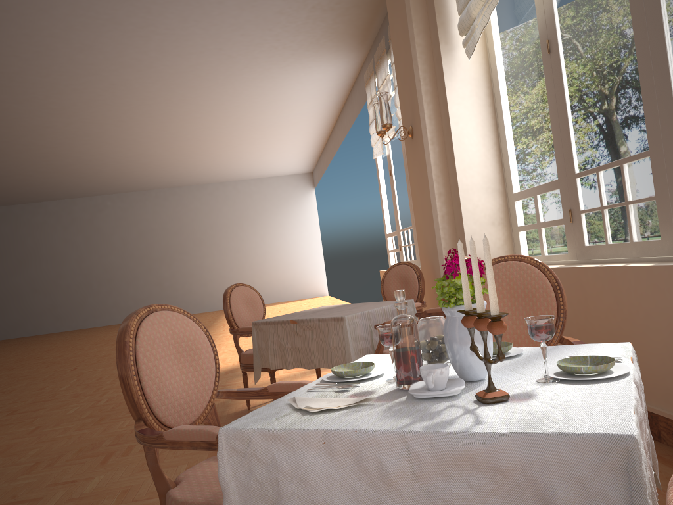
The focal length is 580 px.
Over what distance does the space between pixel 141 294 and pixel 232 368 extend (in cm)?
1269

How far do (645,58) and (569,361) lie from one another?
1929 mm

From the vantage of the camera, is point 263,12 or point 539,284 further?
point 263,12

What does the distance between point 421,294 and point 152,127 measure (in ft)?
27.3

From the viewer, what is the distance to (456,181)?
423 centimetres

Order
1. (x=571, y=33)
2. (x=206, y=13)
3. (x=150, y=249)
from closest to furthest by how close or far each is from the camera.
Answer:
(x=571, y=33), (x=206, y=13), (x=150, y=249)

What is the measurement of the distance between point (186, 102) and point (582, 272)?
8.20 metres

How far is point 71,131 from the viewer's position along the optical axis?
420 inches

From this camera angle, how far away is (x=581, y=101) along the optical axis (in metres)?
3.16

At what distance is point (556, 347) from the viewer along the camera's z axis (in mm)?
1597

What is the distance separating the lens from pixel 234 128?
39.2 feet

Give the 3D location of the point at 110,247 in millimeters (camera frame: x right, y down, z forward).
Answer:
(-6976, -370, 17955)

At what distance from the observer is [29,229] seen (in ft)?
58.0

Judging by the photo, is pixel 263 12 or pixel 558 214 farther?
pixel 263 12

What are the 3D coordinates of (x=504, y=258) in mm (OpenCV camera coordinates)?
(643, -6, 2231)

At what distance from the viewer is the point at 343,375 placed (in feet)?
4.93

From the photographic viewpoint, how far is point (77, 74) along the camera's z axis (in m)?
7.97

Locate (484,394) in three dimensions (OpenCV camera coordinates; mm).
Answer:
(285, 261, 1126)

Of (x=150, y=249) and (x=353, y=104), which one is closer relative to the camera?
(x=353, y=104)

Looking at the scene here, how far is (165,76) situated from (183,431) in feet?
26.1

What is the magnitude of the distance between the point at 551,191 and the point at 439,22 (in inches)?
61.2

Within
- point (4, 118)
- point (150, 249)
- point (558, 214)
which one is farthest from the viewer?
point (150, 249)

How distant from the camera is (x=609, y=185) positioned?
3.01m
